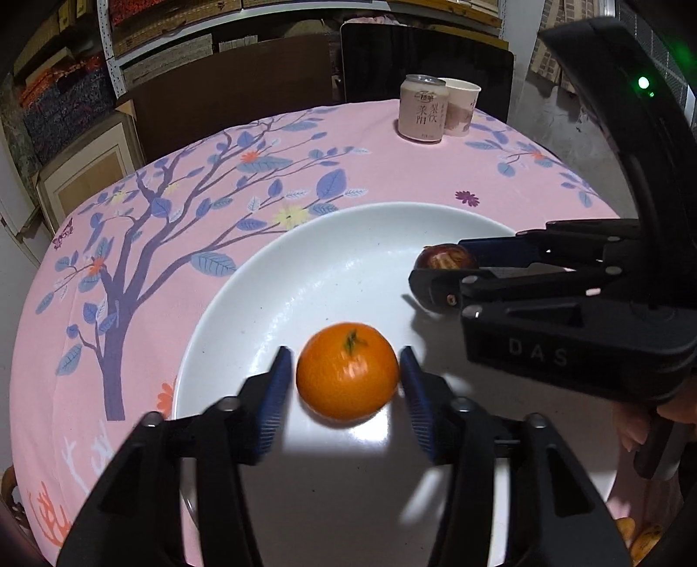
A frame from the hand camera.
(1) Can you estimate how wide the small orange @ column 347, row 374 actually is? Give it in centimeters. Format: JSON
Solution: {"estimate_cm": 4.3}
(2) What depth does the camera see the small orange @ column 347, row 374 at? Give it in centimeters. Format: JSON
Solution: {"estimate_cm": 9.8}
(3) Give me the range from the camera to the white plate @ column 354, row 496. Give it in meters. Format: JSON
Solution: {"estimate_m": 0.100}
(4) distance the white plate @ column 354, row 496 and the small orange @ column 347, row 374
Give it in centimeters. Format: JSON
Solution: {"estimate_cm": 6.8}
